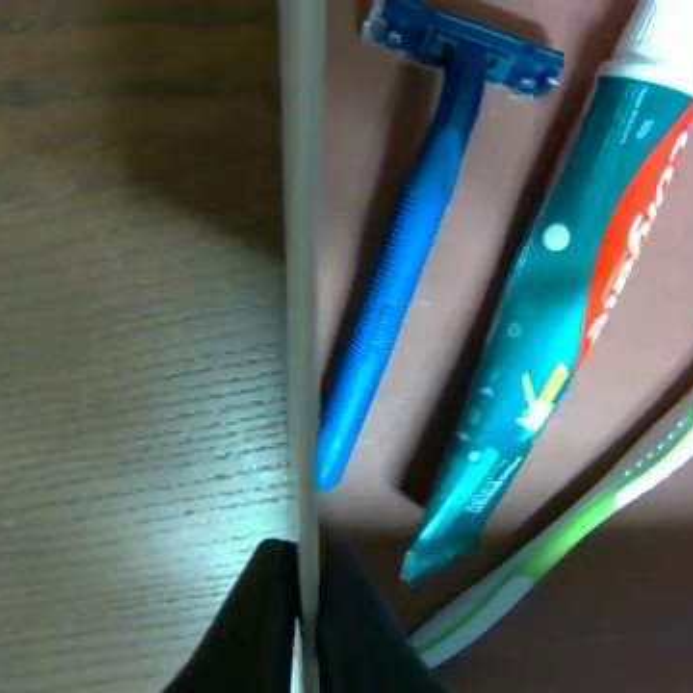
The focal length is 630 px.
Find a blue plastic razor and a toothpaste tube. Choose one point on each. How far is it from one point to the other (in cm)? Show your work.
Blue plastic razor: pixel (472, 51), depth ~ 13.4 cm
Toothpaste tube: pixel (580, 251), depth ~ 13.8 cm
Difference across the image ~ 4.9 cm
Depth difference = 13.8 - 13.4 = 0.4 cm
Straight-line distance = sqrt(difference across the image**2 + depth difference**2) = sqrt(4.9**2 + 0.4**2) = 4.9 cm
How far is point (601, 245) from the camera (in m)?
0.138
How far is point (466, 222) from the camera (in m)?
0.152
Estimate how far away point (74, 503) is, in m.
0.170
